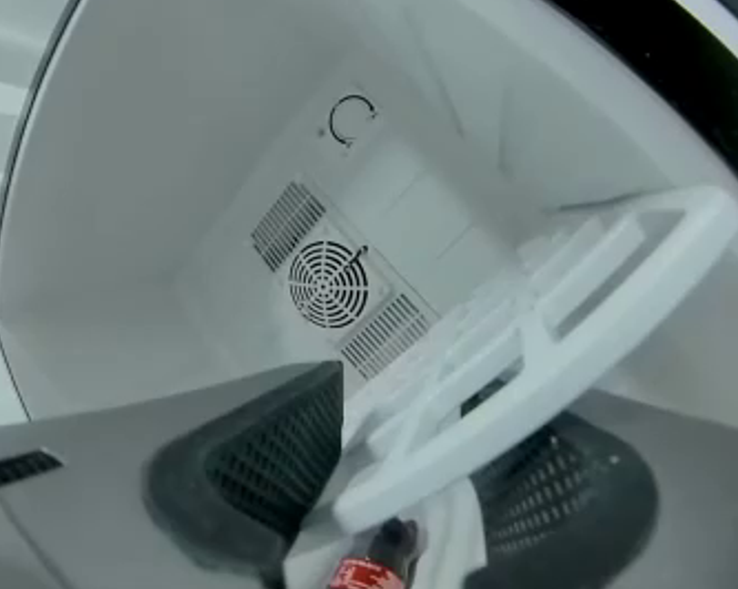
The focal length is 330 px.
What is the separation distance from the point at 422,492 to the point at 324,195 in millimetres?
255

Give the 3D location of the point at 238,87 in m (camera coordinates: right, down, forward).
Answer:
(-0.101, -0.146, 0.207)

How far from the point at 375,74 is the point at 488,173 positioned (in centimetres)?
12.9

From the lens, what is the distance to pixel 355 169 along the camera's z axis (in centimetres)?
26.8

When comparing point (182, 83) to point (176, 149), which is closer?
point (182, 83)

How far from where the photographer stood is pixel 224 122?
229mm

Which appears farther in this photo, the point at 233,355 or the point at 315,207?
the point at 233,355

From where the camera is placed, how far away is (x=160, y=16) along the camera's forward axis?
0.413 feet

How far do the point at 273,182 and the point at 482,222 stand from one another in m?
0.193

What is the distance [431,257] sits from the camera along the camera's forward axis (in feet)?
0.872

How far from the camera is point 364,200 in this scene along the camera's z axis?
27.2 centimetres

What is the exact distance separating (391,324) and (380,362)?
0.039 m

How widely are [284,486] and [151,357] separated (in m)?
0.294

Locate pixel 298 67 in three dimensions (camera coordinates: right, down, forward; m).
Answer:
(-0.062, -0.178, 0.225)

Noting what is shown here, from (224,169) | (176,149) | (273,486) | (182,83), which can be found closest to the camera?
(273,486)

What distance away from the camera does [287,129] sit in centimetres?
27.8

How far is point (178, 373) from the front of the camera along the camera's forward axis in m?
0.328

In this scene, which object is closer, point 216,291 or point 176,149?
point 176,149

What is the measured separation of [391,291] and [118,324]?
0.271 m

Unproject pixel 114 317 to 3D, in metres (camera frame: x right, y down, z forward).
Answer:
(-0.254, 0.036, 0.305)

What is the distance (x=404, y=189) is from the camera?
10.15 inches

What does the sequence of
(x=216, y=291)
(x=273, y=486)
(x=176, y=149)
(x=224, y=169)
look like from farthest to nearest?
(x=216, y=291) > (x=224, y=169) > (x=176, y=149) > (x=273, y=486)

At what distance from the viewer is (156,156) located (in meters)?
0.211
